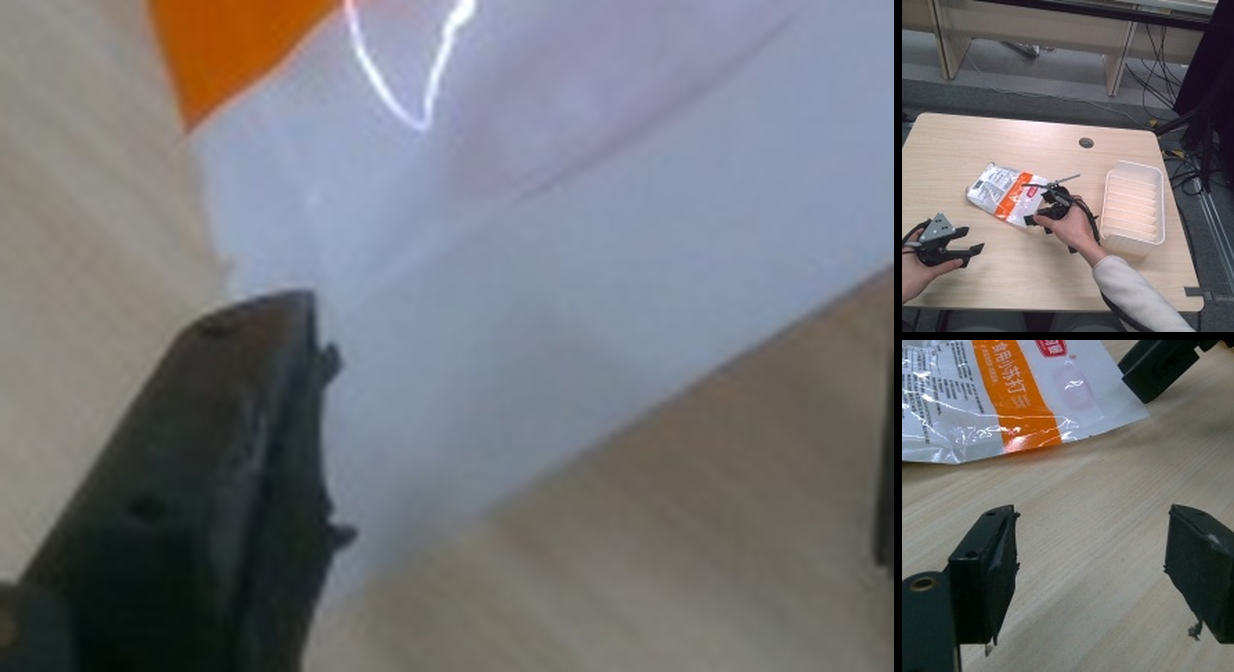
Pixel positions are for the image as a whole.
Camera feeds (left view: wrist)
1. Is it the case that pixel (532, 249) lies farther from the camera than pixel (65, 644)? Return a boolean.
True
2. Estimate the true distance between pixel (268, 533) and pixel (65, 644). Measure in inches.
I'd say 0.7 in.
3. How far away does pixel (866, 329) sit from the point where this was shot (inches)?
About 4.9 in.
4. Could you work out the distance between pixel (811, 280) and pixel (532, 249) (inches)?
roughly 1.0 in
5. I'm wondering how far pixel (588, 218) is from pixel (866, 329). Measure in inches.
~1.3 in
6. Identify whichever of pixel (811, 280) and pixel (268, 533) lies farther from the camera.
I'd go with pixel (811, 280).
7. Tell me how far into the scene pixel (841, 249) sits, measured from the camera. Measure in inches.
It's about 4.7 in away.
